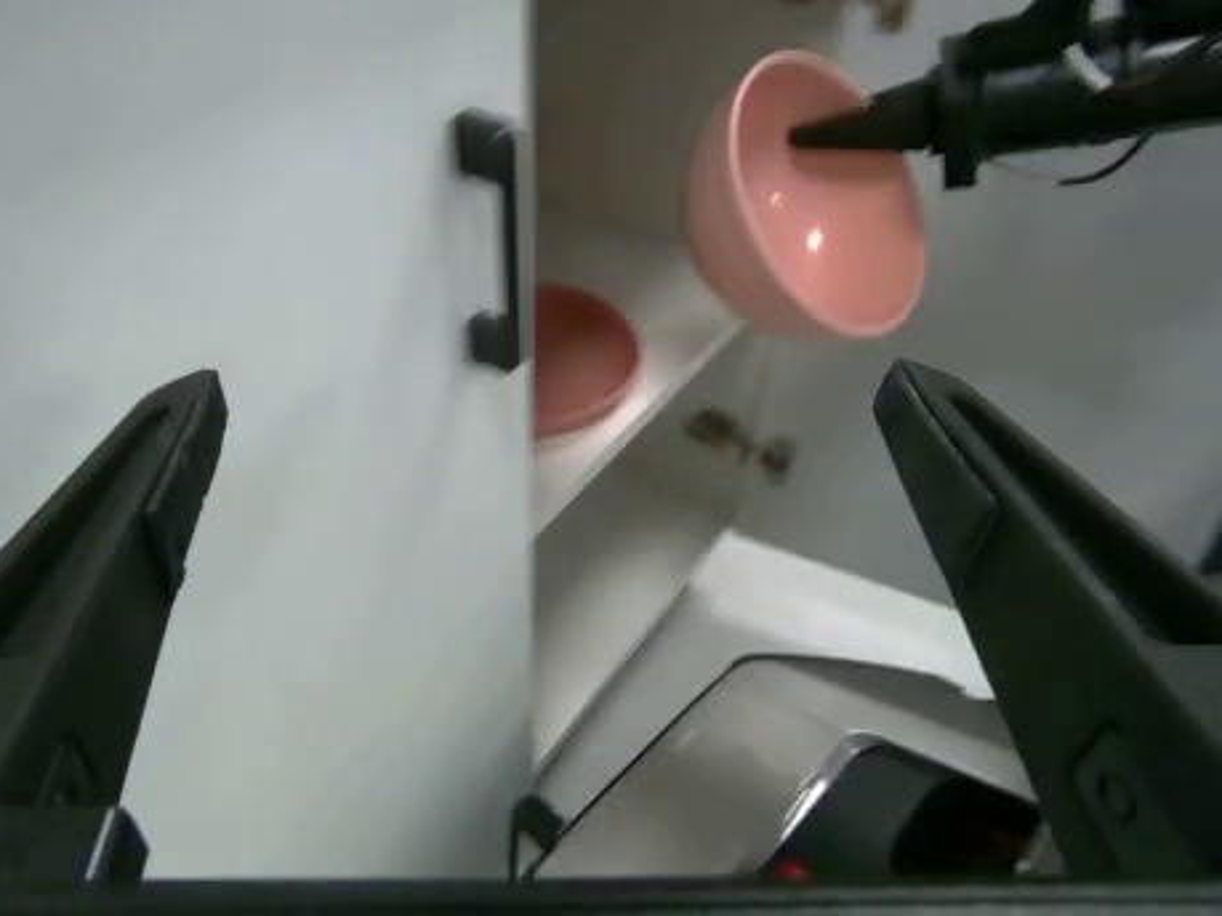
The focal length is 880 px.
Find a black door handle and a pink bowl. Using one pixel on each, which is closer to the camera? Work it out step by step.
Black door handle: at (488, 155), depth ~ 28.2 cm
Pink bowl: at (802, 214), depth ~ 49.0 cm
Comparison: 28.2 < 49.0
Closer to the camera: black door handle
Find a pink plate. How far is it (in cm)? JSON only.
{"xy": [584, 334], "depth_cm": 60.5}
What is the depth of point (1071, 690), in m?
0.09
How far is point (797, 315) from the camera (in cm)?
42.4
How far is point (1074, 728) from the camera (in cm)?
8.8
